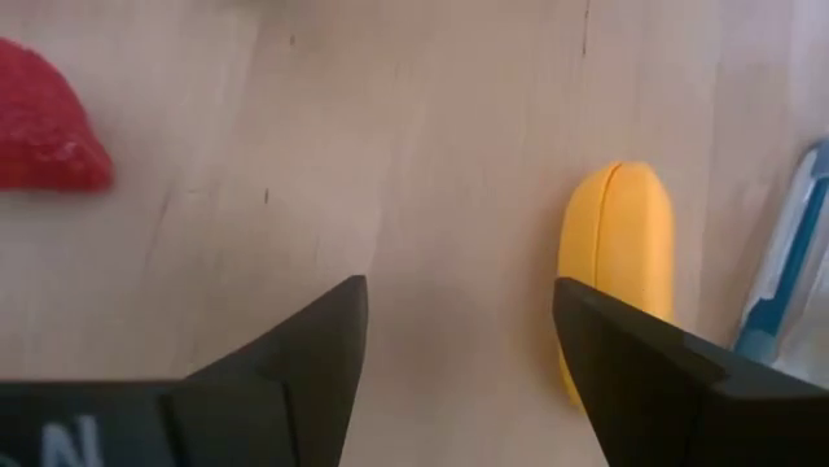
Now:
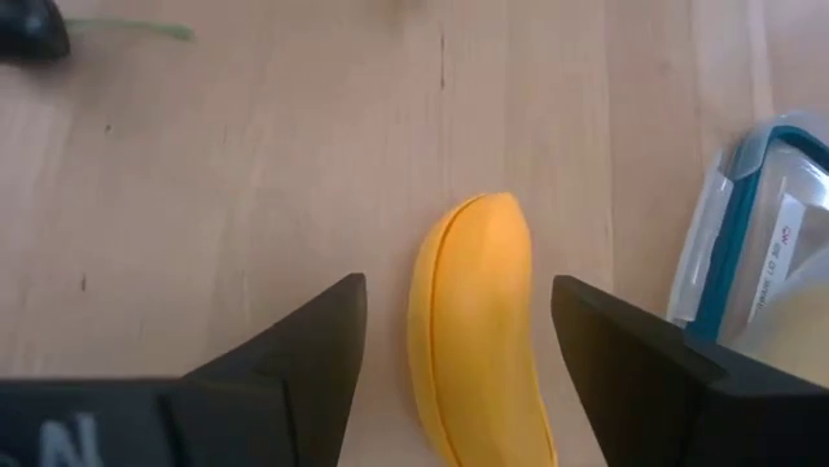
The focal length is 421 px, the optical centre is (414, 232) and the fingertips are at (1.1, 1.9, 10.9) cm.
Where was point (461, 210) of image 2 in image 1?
[612, 175]
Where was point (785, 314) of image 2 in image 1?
out of view
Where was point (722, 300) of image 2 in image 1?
[792, 284]
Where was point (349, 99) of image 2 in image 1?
[504, 53]
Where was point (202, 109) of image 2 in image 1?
[376, 42]
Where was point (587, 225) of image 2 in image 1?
[689, 205]
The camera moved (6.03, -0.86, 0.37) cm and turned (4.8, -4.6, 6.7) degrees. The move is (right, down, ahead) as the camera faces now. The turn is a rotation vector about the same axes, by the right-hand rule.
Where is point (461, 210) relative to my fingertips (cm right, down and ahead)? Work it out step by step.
In image 1: (612, 175)
Lens distortion: small
With the camera's turn undone = (612, 175) rotated by (-4.8, 4.6, -6.7) degrees = (646, 184)
Parallax in x = 646 - 461 = 185 px
Pixels from centre = 646 - 414 = 232 px
Depth = (focal length · move right - pixels from centre · move ahead) / parallax = (421 · 6.03 - 232 · 0.37) / 185 = (2538.63 - 85.84) / 185 = 2452.79 / 185 = 13.3 cm
Right of the camera = (x - centre x) · depth / focal length = (461 - 414) · 13.3 / 421 = 1.5 cm
Down from the camera = (y - centre y) · depth / focal length = (210 - 232) · 13.3 / 421 = -0.7 cm
Offset = (right, down, depth) - fingertips = (1.5, -0.7, 13.3) - (1.1, 1.9, 10.9) = (0.4, -2.6, 2.4) cm
Between the fingers? no
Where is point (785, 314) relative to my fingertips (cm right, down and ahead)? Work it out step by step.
In image 1: out of view, so can't triangulate
Estimated depth ≈ 13.8 cm
Right of the camera = (x - centre x) · depth / focal length = (785 - 414) · 13.8 / 421 = 12.2 cm
Down from the camera = (y - centre y) · depth / focal length = (314 - 232) · 13.8 / 421 = 2.7 cm
Offset = (right, down, depth) - fingertips = (12.2, 2.7, 13.8) - (1.1, 1.9, 10.9) = (11.1, 0.8, 2.9) cm
Between the fingers? no
